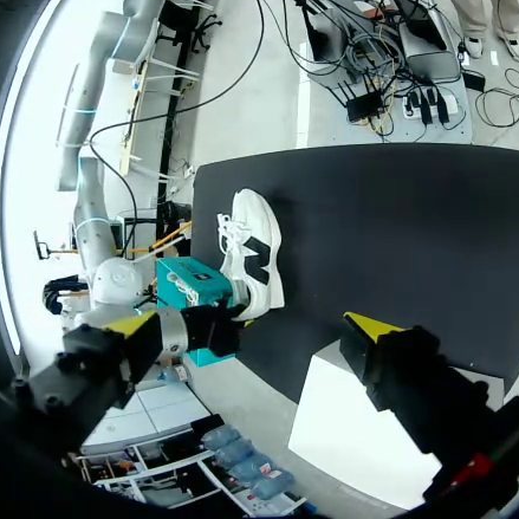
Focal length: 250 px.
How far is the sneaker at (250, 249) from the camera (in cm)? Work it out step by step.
Physical span ≈ 28.9 cm
Opposite edges: (247, 189), (254, 316)
Span in pixels = sqrt((254 - 247)^2 + (316 - 189)^2) = 127 px
Depth = focal length * physical span / span in pixels = 250 * 28.9 / 127 = 56.9 cm
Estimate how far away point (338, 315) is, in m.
0.512
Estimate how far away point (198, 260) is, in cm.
103.9
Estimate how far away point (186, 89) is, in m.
3.137
